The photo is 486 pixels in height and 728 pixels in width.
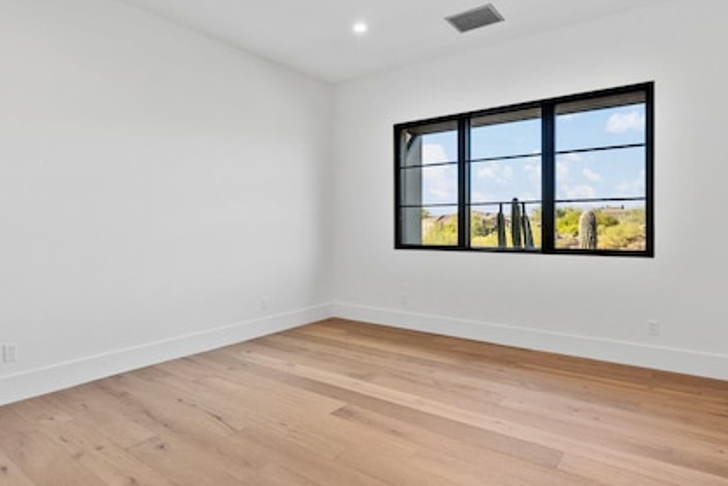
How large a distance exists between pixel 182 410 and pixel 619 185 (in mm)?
3808

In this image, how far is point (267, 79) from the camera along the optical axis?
4650 mm

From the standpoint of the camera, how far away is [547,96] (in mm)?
4305

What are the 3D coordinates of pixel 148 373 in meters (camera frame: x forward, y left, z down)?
(3.30, 1.65, 1.00)

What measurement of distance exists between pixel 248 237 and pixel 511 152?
2680 millimetres

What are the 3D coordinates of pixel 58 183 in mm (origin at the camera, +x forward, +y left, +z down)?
(2888, 2125, -412)

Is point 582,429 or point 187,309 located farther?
point 187,309

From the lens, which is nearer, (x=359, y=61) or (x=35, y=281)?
(x=35, y=281)

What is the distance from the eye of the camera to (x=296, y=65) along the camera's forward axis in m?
4.86

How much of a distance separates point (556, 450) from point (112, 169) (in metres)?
3.34

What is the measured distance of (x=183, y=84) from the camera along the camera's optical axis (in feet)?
12.3

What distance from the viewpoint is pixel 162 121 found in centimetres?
358

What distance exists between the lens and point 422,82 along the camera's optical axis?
495 centimetres

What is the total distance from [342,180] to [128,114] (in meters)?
2.75

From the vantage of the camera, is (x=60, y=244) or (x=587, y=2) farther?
(x=587, y=2)

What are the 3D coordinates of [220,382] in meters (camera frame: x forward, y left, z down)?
(3.19, 1.05, 1.00)

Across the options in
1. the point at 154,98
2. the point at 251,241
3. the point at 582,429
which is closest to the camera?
the point at 582,429

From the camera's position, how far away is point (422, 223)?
5.18m

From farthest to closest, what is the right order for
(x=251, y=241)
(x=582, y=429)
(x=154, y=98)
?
(x=251, y=241) > (x=154, y=98) > (x=582, y=429)

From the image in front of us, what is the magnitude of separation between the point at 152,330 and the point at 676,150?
4.30m

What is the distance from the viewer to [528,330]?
14.5 ft

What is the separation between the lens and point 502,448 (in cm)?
245

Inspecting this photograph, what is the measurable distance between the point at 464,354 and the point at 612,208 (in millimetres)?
1737
